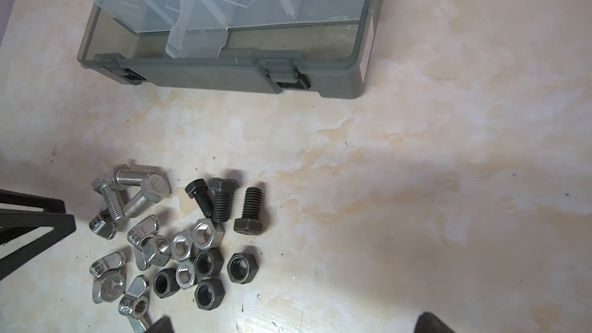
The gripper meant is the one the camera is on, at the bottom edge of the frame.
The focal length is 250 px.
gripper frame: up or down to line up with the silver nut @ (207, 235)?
Down
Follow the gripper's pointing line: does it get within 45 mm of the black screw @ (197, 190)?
No
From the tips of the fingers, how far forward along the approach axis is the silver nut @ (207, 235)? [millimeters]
~119 mm
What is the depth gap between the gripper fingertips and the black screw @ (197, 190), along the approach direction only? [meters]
~0.133 m
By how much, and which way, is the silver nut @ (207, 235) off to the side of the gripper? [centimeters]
Left 7.6 cm
